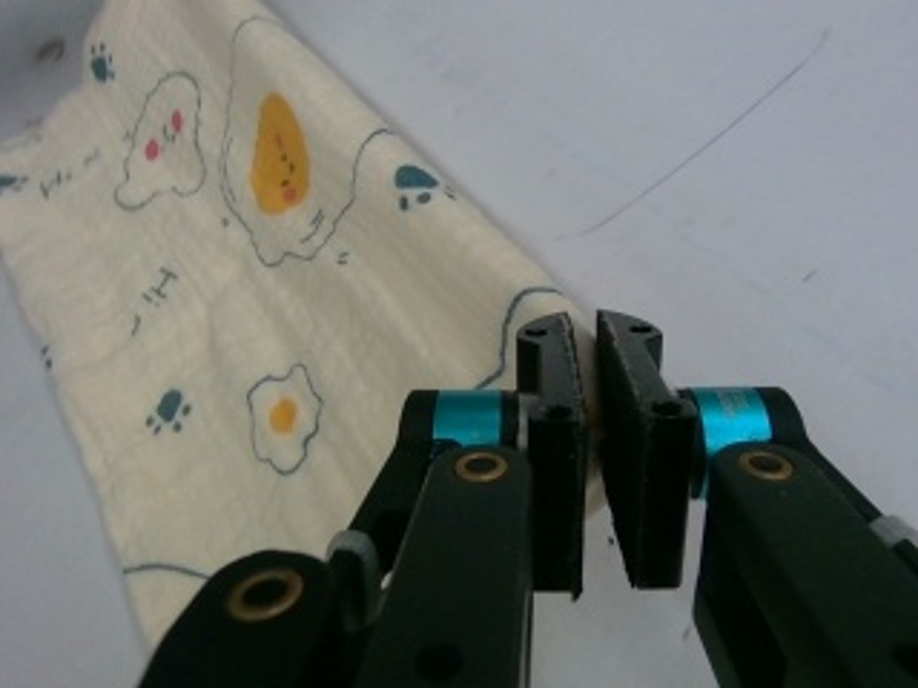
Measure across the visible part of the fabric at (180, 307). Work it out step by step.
Real span ~ 14.2 cm
Edges: (63, 411), (386, 127)
Span in pixels = sqrt((386 - 63)**2 + (411 - 127)**2) = 430 px
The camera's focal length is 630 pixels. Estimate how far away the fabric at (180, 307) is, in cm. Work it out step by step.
Distance from the camera = focal length * real span / span in pixels = 630 * 14.2 / 430 = 20.8 cm
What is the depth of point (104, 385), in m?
0.206
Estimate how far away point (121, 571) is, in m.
0.173
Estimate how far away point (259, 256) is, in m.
0.218
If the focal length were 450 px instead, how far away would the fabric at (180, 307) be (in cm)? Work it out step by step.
Distance from the camera = focal length * real span / span in pixels = 450 * 14.2 / 430 = 14.9 cm
